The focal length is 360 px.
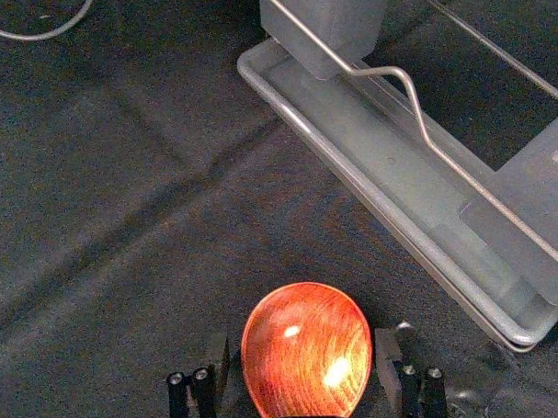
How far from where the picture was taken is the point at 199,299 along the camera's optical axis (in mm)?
201

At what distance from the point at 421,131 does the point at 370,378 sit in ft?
0.421

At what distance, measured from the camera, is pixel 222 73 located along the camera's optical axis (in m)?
0.260

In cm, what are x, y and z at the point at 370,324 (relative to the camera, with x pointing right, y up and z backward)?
(4.9, -6.3, -19.6)

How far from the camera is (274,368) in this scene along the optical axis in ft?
0.567

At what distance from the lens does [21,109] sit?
0.247m

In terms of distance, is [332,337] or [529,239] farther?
[332,337]

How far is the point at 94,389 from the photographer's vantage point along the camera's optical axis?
0.184m

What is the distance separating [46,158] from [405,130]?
0.764 ft

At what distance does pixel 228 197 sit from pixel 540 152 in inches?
6.23

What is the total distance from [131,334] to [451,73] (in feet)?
0.905

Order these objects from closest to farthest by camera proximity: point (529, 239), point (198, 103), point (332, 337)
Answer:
point (529, 239), point (332, 337), point (198, 103)

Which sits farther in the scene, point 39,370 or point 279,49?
point 279,49

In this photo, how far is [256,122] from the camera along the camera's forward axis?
245 millimetres

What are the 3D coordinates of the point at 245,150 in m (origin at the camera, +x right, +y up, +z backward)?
(-0.022, 0.038, -0.237)

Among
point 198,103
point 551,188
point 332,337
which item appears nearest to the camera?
point 551,188

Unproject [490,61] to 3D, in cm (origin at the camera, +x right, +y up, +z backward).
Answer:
(15.8, 11.1, -27.0)

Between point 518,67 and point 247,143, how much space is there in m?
0.151

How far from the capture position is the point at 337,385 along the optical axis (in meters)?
0.168

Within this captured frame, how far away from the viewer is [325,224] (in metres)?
0.218

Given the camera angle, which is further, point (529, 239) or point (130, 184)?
point (130, 184)

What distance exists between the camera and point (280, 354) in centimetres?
17.5

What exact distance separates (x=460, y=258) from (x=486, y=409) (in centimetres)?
7.6
